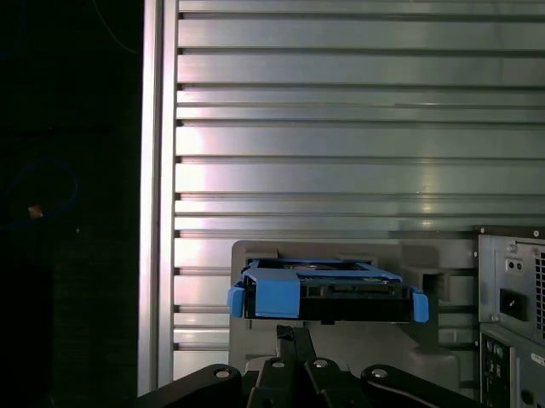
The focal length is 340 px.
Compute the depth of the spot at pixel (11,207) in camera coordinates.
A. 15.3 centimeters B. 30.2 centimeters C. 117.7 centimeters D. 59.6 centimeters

C.

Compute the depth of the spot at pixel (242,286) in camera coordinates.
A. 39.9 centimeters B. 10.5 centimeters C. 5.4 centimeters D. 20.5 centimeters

D.

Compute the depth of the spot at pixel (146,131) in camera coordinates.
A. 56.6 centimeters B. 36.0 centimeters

B.

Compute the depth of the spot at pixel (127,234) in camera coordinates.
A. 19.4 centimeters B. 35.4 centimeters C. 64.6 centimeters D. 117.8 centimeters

D.

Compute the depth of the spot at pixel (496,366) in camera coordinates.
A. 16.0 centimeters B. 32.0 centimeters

B.

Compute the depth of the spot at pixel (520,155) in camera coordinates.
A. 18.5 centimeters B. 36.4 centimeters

B.

